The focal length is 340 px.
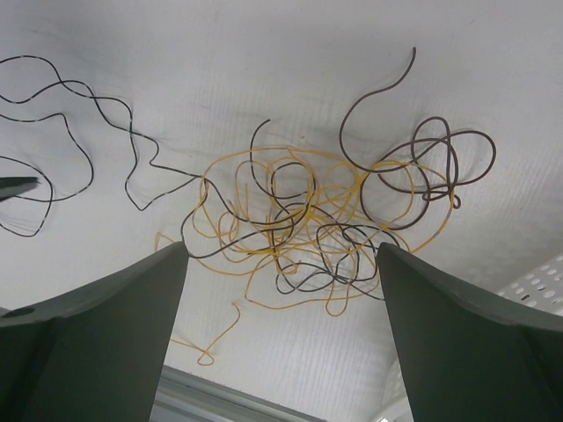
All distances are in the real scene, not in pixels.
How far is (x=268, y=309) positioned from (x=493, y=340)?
26.5cm

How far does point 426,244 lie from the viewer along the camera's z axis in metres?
0.268

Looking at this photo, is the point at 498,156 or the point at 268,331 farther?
the point at 268,331

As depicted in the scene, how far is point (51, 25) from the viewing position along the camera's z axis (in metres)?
0.311

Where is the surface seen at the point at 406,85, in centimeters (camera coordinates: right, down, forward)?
(8.8, -8.9, 24.7)

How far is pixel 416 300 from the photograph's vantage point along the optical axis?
10.7 cm

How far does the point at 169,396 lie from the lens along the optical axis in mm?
373

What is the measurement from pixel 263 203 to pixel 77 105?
0.659ft

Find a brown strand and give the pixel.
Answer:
[422, 162]

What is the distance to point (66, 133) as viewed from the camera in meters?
0.329

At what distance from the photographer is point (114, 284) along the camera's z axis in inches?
3.78

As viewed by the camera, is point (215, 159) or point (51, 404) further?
point (215, 159)

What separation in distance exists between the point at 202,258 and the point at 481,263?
236 millimetres

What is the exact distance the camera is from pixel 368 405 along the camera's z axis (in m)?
0.323

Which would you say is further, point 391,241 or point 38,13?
point 38,13

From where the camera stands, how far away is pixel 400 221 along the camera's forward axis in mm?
269

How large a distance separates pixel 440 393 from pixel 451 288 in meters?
0.028

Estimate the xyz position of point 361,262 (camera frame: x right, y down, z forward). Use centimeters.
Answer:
(6.5, 4.4, 28.8)
